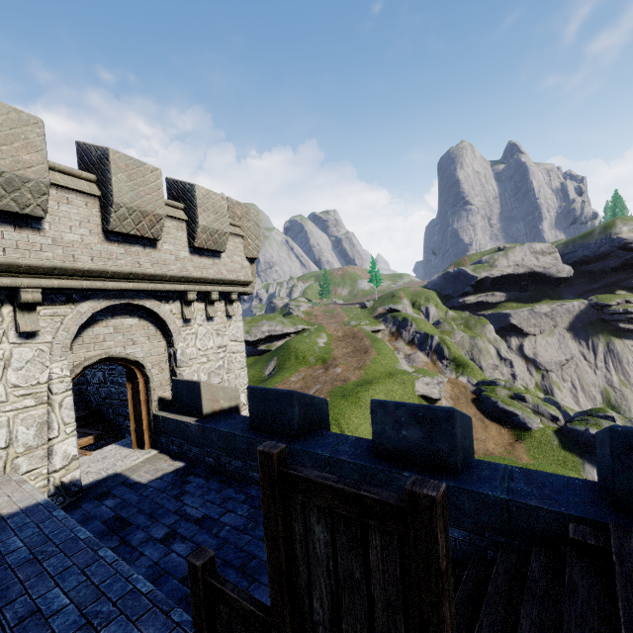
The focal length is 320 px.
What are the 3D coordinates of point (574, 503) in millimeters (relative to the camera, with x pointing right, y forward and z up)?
(3089, 3795, -2247)

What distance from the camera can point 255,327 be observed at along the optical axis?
58.8 metres

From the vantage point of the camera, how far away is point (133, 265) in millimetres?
7883

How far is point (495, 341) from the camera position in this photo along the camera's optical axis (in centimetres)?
5828

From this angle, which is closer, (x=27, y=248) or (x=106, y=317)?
(x=27, y=248)

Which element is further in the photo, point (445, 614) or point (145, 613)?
point (145, 613)

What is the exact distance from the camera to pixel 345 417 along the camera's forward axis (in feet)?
104

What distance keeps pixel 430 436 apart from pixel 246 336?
54271mm

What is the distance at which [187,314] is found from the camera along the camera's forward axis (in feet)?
32.0

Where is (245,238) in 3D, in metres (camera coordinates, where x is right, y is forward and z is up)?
(-2.68, 11.98, 2.94)

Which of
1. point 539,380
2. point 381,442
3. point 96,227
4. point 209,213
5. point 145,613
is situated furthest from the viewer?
point 539,380

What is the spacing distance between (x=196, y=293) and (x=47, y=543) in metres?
6.94

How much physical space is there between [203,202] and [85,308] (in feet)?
14.3

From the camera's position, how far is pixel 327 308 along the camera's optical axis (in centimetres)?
7656

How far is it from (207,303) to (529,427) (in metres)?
37.3

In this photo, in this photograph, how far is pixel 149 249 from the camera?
8336mm

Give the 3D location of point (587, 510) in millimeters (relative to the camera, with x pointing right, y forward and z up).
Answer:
(3128, 3660, -2248)

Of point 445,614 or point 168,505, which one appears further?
point 168,505

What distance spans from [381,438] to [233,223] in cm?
928

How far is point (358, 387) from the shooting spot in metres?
35.0

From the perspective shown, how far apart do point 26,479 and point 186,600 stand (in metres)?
4.48

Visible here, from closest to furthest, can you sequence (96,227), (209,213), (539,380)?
1. (96,227)
2. (209,213)
3. (539,380)

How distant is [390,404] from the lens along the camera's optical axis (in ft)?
16.8
